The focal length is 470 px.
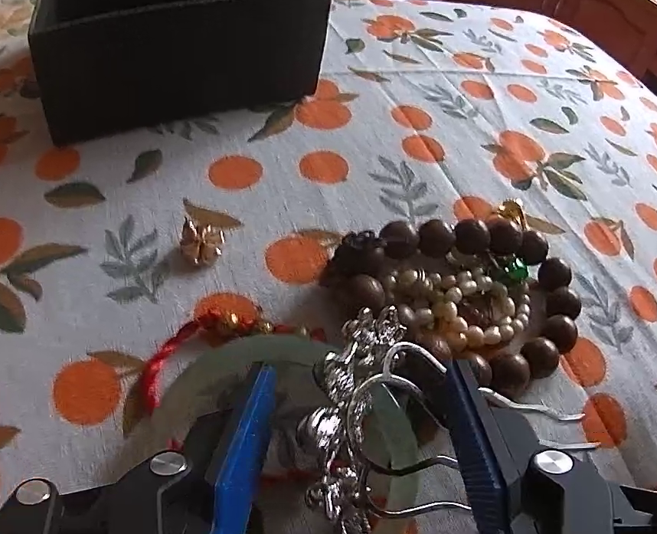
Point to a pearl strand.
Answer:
(462, 309)

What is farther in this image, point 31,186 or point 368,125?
point 368,125

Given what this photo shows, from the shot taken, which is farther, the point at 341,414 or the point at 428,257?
the point at 428,257

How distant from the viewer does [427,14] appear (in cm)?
31.3

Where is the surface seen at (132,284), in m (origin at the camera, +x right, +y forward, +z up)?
(-0.064, 0.145, -0.006)

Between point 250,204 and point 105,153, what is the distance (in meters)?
0.070

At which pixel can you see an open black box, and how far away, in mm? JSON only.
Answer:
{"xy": [178, 34], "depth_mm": 162}

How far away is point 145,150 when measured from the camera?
7.21 inches

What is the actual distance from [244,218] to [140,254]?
0.131ft

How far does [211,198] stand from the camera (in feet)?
0.565

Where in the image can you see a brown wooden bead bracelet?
(547, 317)

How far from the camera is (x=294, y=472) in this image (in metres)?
0.115

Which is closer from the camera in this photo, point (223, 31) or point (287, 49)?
point (223, 31)

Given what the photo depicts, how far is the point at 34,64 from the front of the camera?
5.59 inches

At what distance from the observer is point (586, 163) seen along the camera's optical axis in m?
0.228

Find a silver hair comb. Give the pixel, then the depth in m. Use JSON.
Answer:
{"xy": [354, 424], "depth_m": 0.107}

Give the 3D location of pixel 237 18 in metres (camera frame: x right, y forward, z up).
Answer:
(-0.038, 0.167, 0.098)

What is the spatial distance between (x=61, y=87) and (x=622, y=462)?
0.248 meters

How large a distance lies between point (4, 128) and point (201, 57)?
10.8cm

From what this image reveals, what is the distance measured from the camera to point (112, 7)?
230 mm

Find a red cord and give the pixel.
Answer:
(162, 359)

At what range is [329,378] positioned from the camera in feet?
0.363
